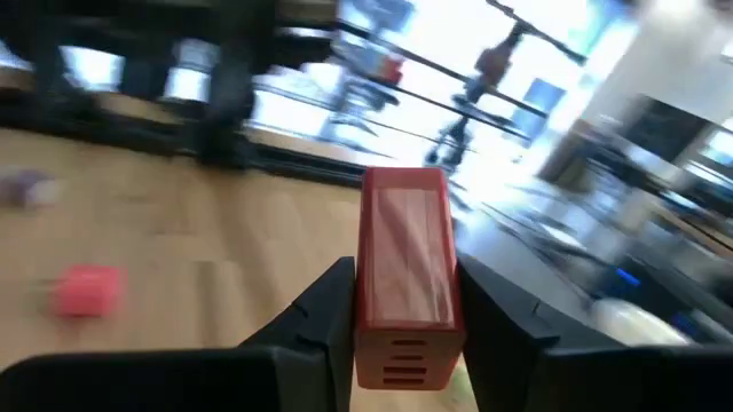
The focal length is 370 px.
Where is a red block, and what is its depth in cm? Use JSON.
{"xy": [410, 332], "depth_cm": 8.8}
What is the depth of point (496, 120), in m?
3.896
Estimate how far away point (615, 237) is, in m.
3.265
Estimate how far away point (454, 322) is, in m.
0.088
